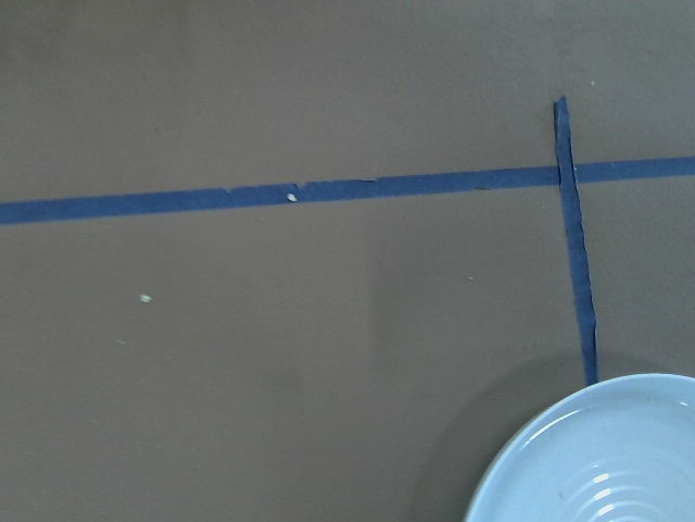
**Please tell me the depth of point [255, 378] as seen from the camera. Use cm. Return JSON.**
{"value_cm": 22.6}

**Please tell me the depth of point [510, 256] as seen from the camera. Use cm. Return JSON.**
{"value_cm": 24.6}

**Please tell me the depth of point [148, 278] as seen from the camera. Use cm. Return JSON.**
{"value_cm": 22.3}

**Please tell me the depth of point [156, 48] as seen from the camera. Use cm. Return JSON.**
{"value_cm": 23.2}

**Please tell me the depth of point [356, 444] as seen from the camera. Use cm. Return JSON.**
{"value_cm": 22.9}

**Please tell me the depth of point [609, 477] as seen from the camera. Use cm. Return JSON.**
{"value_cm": 23.8}

